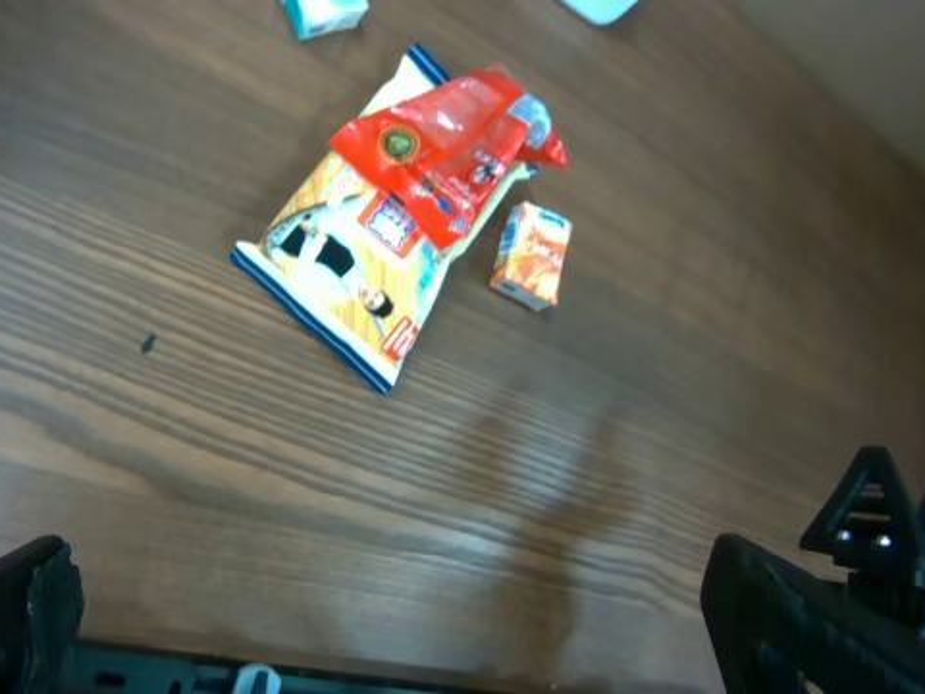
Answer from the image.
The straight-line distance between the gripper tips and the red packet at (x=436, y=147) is 37.1 centimeters.
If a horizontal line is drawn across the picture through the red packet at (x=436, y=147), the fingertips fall below it.
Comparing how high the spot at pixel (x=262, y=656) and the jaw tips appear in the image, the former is lower.
